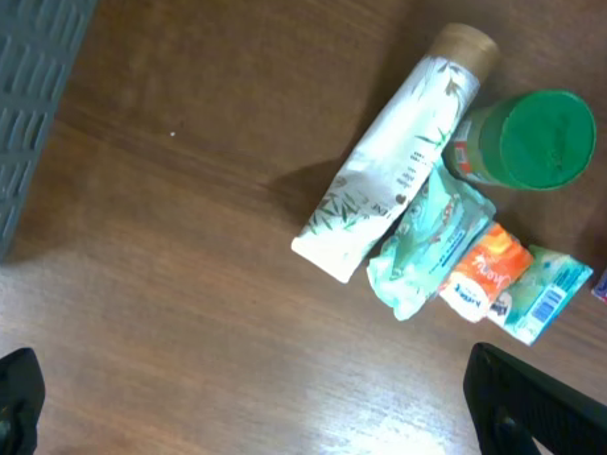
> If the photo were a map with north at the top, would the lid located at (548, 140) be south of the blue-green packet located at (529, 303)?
no
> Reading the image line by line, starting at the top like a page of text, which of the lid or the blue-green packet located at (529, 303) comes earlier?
the lid
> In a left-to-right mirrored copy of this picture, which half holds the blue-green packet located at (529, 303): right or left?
left
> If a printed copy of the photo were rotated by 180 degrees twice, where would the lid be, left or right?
right
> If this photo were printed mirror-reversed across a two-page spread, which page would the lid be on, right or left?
left
